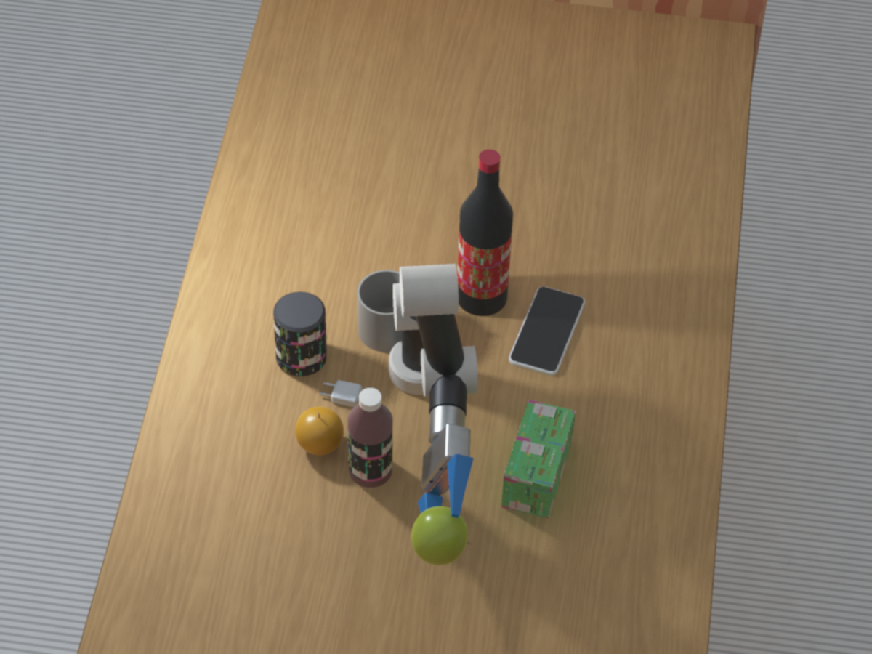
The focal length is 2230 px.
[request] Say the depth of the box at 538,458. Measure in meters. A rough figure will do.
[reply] 3.0 m.
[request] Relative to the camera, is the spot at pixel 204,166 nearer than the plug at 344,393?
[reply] No.
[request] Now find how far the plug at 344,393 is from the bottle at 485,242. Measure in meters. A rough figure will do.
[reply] 0.3 m.
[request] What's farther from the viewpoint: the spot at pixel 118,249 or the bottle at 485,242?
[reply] The spot at pixel 118,249.
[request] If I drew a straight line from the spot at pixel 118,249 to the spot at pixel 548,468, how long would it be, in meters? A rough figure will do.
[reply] 1.5 m.
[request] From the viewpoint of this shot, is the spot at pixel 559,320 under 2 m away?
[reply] No.
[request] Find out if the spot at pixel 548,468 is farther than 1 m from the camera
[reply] Yes.
